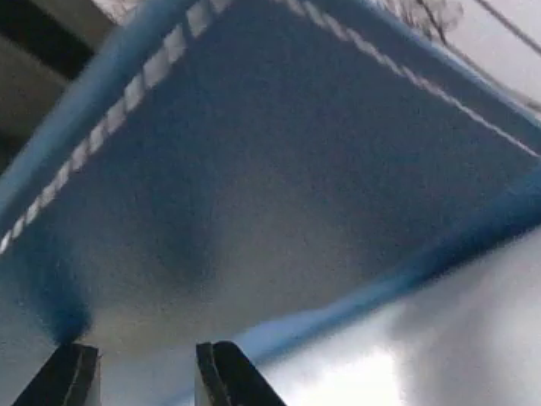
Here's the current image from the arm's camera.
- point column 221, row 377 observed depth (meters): 0.081
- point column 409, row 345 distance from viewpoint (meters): 0.116
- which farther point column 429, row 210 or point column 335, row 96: point column 429, row 210
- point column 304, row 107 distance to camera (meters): 0.066
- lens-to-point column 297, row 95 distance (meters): 0.064
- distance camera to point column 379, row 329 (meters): 0.119
